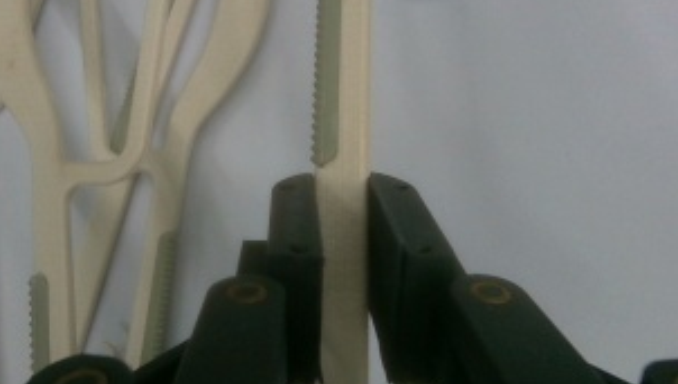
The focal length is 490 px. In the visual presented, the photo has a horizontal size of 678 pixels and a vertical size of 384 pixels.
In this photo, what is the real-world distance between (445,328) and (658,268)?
17.4 centimetres

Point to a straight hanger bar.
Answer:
[346, 135]

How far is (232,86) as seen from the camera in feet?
0.600

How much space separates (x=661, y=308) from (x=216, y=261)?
175 millimetres

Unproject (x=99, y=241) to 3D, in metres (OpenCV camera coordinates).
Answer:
(-0.089, 0.019, 0.175)

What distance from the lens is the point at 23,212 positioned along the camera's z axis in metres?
0.173

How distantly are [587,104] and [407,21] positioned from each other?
7.9 centimetres

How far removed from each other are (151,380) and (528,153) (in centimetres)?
17.4

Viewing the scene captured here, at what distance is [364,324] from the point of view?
0.302 ft

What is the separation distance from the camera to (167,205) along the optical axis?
0.180 meters

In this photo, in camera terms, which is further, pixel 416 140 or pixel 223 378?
pixel 416 140

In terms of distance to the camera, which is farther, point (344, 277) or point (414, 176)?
point (414, 176)

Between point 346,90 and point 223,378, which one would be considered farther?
point 346,90

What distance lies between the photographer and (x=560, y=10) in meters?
0.200

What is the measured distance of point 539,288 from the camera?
0.652 ft

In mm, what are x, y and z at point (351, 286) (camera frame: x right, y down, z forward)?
(2, 18, 92)

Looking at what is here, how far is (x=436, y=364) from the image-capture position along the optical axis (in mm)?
75

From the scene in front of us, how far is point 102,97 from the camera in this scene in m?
0.176
